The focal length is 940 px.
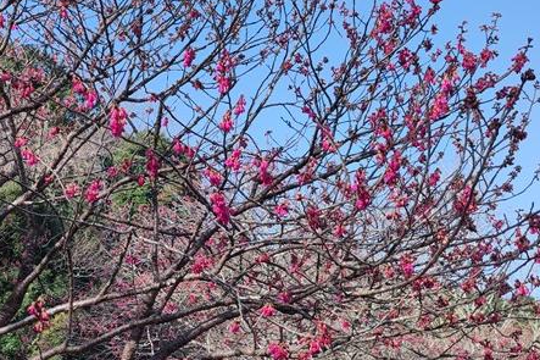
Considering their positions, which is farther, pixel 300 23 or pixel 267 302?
pixel 300 23

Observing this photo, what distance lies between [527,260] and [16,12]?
3.37 meters

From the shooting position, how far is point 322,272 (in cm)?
565

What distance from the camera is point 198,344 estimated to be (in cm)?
1390

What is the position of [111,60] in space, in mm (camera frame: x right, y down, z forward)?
(-955, -723, 5651)

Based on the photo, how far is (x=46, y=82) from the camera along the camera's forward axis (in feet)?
18.9

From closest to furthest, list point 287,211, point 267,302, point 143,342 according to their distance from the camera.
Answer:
point 267,302 < point 287,211 < point 143,342

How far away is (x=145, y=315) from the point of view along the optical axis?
505 cm

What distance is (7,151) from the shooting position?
5.91 metres

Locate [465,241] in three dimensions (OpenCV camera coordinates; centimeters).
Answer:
(106, 34, 537)

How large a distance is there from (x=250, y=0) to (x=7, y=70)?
1.69 meters

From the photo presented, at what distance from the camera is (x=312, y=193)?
19.0ft

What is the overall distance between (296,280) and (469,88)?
4.82ft

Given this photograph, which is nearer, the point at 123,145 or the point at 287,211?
the point at 287,211

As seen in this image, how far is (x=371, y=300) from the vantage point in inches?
215

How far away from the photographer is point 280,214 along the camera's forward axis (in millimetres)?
6313

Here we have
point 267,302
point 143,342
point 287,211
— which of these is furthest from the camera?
point 143,342

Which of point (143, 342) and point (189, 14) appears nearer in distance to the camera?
point (189, 14)

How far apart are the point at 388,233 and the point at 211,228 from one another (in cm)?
110

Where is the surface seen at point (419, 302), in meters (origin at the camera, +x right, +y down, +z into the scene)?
(0.95, 0.79, 6.16)

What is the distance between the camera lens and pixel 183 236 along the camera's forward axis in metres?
5.33

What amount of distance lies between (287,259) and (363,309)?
3.65ft

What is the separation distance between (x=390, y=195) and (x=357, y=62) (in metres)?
0.93
